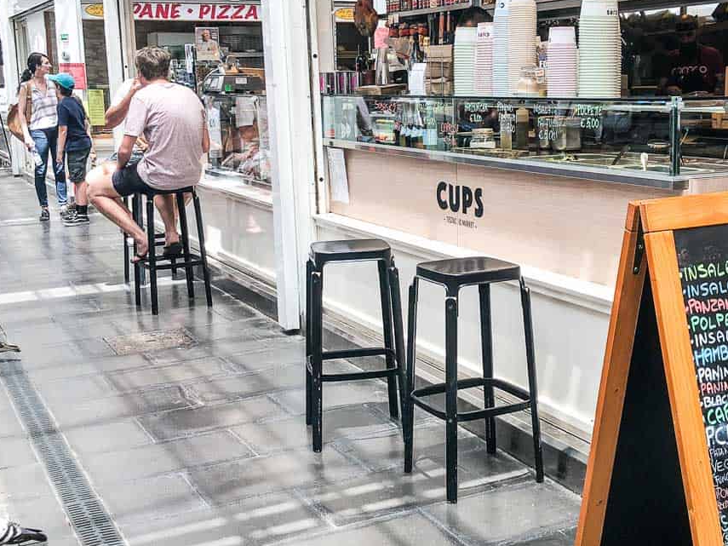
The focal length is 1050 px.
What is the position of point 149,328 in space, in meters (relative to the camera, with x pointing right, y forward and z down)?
(-1.25, 6.29, 0.33)

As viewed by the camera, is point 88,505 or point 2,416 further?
point 2,416

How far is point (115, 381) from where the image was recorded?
5237 millimetres

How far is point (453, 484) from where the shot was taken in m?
3.56

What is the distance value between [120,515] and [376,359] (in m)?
1.89

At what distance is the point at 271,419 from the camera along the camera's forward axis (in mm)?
4542

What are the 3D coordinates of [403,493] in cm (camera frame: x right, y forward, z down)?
(14, 367, 77)

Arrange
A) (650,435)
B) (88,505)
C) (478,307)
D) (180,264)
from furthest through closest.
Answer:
(180,264) → (478,307) → (88,505) → (650,435)

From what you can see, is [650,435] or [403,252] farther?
[403,252]

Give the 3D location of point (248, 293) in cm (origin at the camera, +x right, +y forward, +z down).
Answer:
(-78, 721, 14)

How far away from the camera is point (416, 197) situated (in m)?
5.25

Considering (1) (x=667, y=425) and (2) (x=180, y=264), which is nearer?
(1) (x=667, y=425)

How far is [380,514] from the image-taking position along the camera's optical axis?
3.51 meters

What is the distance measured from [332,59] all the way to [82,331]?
84.8 inches

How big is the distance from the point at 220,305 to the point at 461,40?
293cm

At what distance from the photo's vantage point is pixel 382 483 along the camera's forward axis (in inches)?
148

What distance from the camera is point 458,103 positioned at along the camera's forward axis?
4.63 meters

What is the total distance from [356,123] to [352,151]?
228 mm

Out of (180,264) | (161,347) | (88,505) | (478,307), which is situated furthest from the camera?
(180,264)

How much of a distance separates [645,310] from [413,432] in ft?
6.96

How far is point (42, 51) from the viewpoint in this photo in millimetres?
17639

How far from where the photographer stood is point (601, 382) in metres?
2.19

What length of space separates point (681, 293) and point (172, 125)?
4.96 meters
